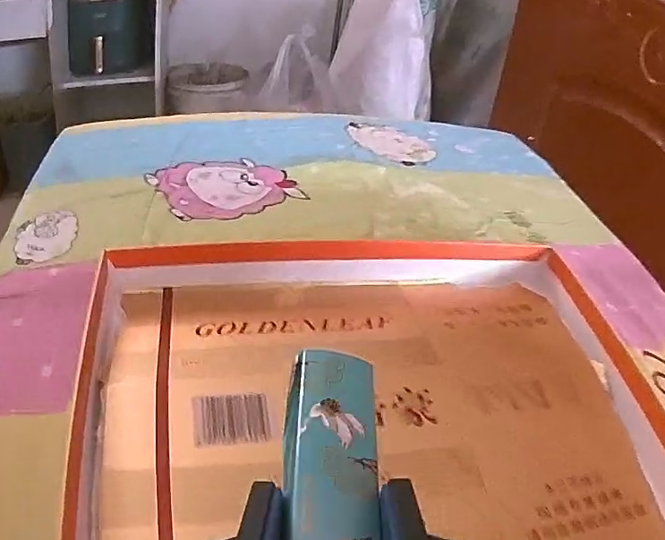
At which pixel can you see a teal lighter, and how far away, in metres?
[333,447], 0.123 metres

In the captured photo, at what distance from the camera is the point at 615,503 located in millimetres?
240

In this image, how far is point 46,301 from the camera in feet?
1.024

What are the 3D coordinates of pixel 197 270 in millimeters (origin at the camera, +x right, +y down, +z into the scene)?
(-82, -1, 327)

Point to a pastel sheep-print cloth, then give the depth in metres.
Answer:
(251, 187), 0.454 metres

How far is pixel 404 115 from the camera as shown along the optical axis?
146.0 cm

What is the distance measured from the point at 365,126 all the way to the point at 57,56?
129.4cm

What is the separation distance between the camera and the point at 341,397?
0.439 ft

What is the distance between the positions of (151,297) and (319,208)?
166 millimetres

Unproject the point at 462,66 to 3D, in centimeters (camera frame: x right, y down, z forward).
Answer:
(39.0, -63.2, 157.6)

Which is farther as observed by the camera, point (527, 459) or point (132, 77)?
point (132, 77)

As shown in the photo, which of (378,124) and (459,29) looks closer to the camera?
(378,124)

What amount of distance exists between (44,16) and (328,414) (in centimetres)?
162.8

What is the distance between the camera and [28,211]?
1.319ft

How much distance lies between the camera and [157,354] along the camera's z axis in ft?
0.922

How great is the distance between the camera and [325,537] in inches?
4.14

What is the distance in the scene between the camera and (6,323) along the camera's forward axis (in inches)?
11.50

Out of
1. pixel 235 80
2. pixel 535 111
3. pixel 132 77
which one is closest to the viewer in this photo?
pixel 535 111

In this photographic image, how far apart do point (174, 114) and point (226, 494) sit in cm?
169.0

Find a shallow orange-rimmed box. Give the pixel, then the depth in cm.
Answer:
[340, 259], 34.4 cm
